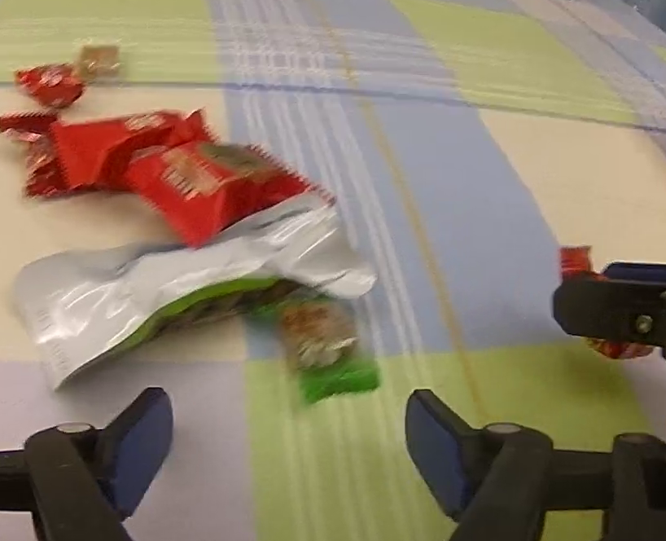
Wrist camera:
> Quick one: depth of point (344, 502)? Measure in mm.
166mm.
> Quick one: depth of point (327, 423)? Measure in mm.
184mm.
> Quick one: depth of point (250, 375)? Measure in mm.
190mm.
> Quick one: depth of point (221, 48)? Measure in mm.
337mm.
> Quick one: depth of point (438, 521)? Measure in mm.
167mm.
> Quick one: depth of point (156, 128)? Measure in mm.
224mm.
